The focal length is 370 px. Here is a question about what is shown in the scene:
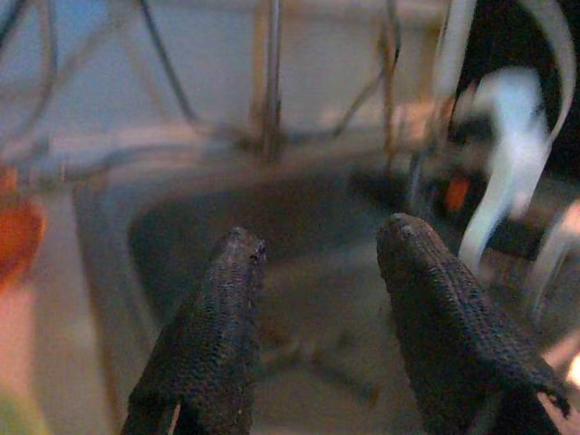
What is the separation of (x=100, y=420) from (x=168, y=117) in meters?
0.398

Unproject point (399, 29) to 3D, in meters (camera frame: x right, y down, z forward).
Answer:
(0.175, -0.314, 0.605)

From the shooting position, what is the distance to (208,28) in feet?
1.538

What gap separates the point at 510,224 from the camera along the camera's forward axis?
19.0 cm

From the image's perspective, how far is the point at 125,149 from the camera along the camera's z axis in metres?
0.471

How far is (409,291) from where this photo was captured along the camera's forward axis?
0.080 metres

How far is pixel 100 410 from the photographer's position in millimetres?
184

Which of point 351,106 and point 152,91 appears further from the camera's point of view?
point 351,106

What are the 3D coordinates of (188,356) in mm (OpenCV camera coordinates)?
(-17, 22, 59)

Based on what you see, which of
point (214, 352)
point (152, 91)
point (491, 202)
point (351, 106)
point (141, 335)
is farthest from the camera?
point (351, 106)

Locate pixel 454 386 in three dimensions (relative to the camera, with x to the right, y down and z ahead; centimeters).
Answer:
(2.7, 2.8, 6.2)

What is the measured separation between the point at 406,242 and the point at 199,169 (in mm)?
421

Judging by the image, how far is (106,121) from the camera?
0.453 meters

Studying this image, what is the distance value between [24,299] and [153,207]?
16.6cm

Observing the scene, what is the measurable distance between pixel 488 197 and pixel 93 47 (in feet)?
1.399

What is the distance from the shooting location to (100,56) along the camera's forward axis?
412 mm

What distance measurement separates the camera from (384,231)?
0.328 feet

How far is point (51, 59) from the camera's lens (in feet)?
1.265

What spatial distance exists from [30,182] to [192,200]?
178 mm

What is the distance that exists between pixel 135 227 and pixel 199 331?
0.332m

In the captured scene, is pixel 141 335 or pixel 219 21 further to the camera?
pixel 219 21

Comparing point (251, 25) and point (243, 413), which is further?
point (251, 25)

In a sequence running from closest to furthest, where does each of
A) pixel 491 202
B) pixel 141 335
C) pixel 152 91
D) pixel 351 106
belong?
pixel 491 202
pixel 141 335
pixel 152 91
pixel 351 106
